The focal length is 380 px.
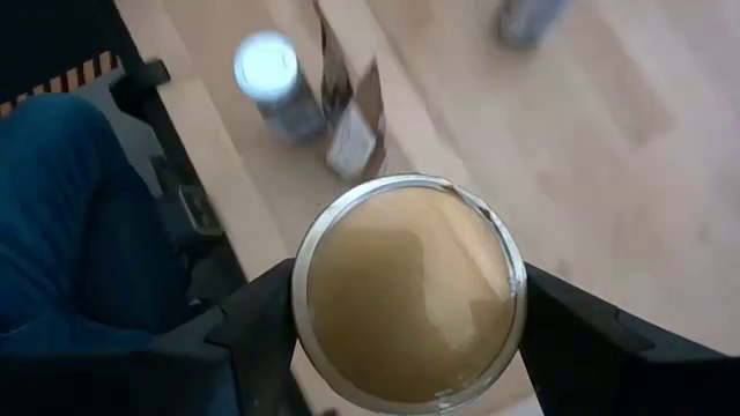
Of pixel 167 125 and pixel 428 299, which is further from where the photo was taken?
pixel 167 125

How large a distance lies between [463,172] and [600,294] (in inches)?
6.42

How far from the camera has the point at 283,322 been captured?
0.080 meters

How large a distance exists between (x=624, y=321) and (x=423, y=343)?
4.0 centimetres

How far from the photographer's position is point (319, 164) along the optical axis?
0.361 m

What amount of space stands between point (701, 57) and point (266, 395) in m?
0.479

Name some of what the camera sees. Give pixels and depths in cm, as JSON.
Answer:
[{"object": "brown sachet", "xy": [353, 116], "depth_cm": 25.6}, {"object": "white-lidded jar", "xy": [268, 72], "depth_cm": 26.2}, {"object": "tan-lidded spice jar", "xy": [405, 283], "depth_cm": 8.8}]

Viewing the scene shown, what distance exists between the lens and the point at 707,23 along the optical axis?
36.2cm

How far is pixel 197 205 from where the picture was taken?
1.075 ft

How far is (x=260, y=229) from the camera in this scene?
35.5cm

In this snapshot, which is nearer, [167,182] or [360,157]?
[360,157]

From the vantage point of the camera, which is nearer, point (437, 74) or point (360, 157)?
point (360, 157)

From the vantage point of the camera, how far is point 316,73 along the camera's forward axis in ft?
1.228

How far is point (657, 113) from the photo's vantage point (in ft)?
1.156

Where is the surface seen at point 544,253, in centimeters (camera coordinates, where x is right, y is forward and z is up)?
(15.6, 33.9, -4.1)

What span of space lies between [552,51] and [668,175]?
0.523 feet

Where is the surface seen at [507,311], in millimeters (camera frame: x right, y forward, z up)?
(32, 88, -24)

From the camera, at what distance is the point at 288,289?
86mm
